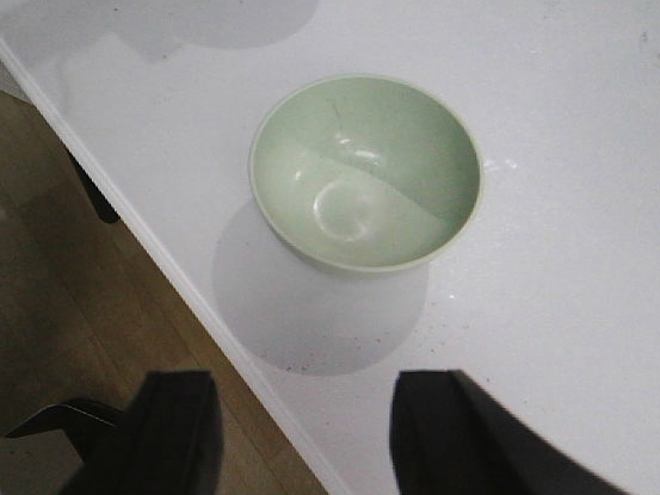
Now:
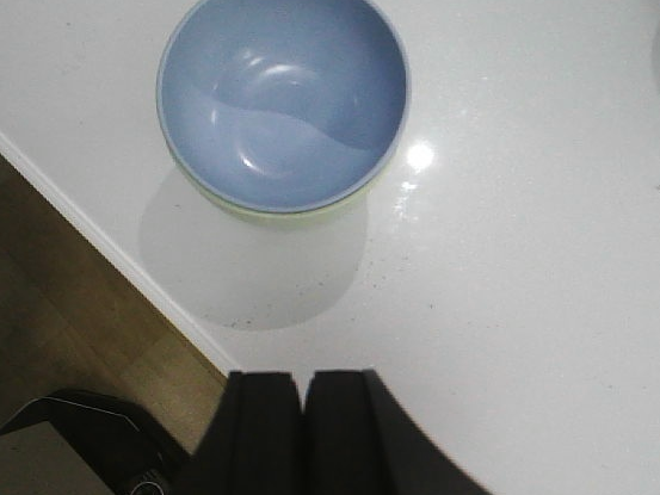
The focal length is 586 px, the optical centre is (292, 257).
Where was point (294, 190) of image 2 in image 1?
[363, 245]
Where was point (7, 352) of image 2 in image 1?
[30, 353]
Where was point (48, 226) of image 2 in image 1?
[89, 235]
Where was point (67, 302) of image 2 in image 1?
[95, 312]
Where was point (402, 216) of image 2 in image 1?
[464, 286]
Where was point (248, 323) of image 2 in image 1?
[303, 369]
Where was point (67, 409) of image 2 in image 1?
[81, 420]
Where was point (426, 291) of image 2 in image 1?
[482, 363]
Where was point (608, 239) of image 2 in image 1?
out of view
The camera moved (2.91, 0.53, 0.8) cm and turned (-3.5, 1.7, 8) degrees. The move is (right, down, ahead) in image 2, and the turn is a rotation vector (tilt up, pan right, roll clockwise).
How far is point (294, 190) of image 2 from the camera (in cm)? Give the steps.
In image 1: (363, 245)
Lens distortion: small
With the camera's turn undone = (363, 245) rotated by (3.5, -1.7, -8) degrees = (341, 201)
Parallax in x = 341 - 294 = 47 px
Pixels from centre = 341 - 292 = 49 px
Depth = (focal length * move right - pixels from centre * move ahead) / parallax = (586 * 2.91 - 49 * 0.8) / 47 = (1705.26 - 39.2) / 47 = 1666.06 / 47 = 35.4 cm
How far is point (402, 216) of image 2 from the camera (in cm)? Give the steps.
In image 1: (464, 286)
Lens distortion: small
With the camera's turn undone = (464, 286) rotated by (3.5, -1.7, -8) degrees = (445, 227)
Parallax in x = 445 - 402 = 43 px
Pixels from centre = 445 - 292 = 153 px
Depth = (focal length * move right - pixels from centre * move ahead) / parallax = (586 * 2.91 - 153 * 0.8) / 43 = (1705.26 - 122.4) / 43 = 1582.86 / 43 = 36.8 cm
